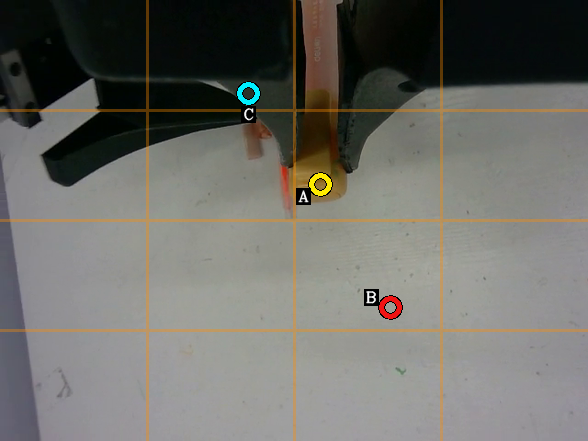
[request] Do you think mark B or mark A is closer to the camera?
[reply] Mark A is closer.
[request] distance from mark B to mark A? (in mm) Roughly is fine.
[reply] ~179 millimeters
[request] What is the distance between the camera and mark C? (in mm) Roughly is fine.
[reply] It's roughly 79 millimeters from the lens.
